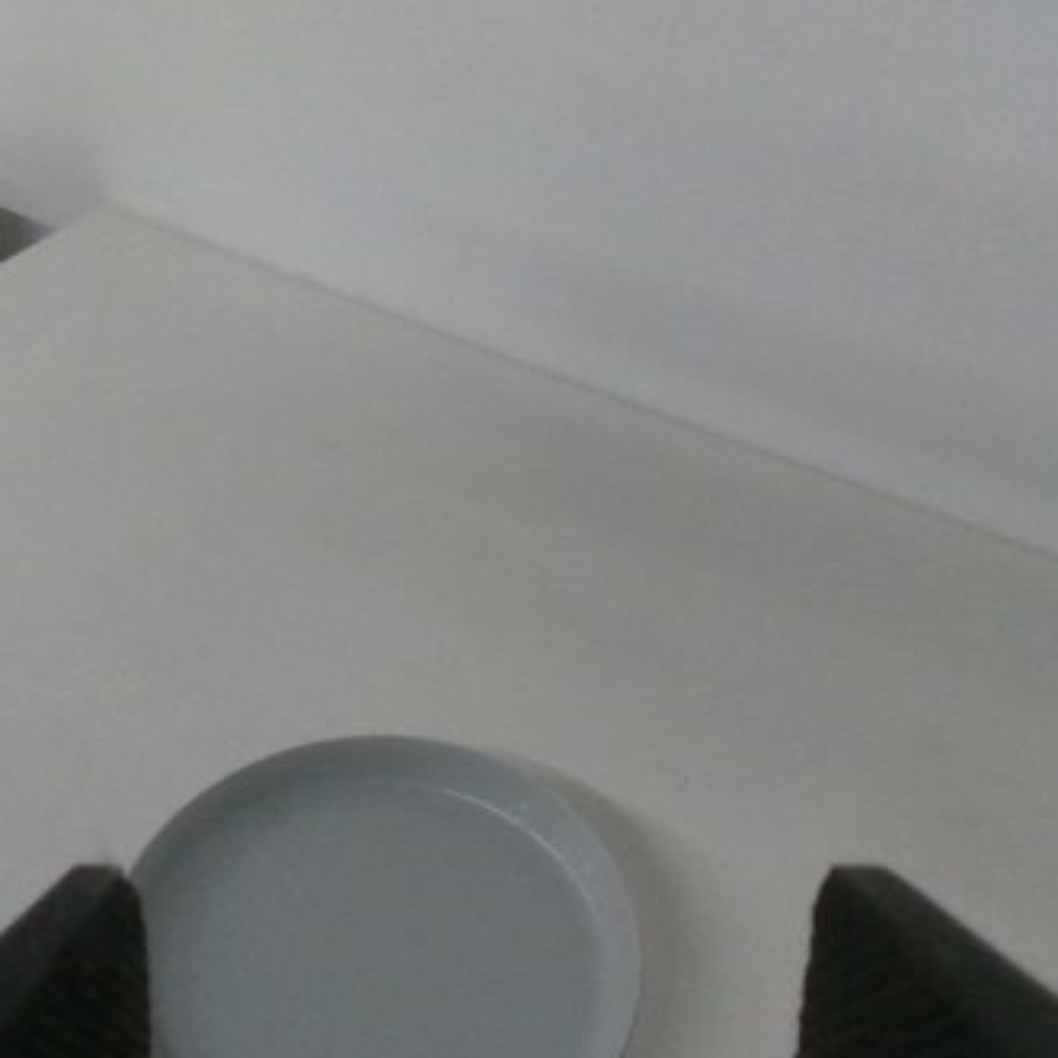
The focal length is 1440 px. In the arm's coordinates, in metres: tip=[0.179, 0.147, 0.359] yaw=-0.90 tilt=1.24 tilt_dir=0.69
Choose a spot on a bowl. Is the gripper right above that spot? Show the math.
Bowl: at (388, 941)
Where the gripper would land: below the image
Offset right in the image: about -0.033 m
Offset up in the image: about 0.251 m
Image right, in the arm's axes = (cos(yaw), sin(yaw)) = (cos(-0.90), sin(-0.90)) = (0.622, -0.783)
Image up, in the arm's axes = (-sin(yaw), cos(yaw)) = (0.783, 0.622)
Move = offset right * image right + offset up * image up = -0.033 * (0.622, -0.783) + 0.251 * (0.783, 0.622) = (0.176, 0.182) m
Goal = tip + move = (0.179, 0.147) + (0.176, 0.182) = (0.355, 0.329) m
Length of the move = sqrt(0.176^2 + 0.182^2) = 0.253 m
Lined up (within 0.02 m)? 0.253 >= 0.02, so no
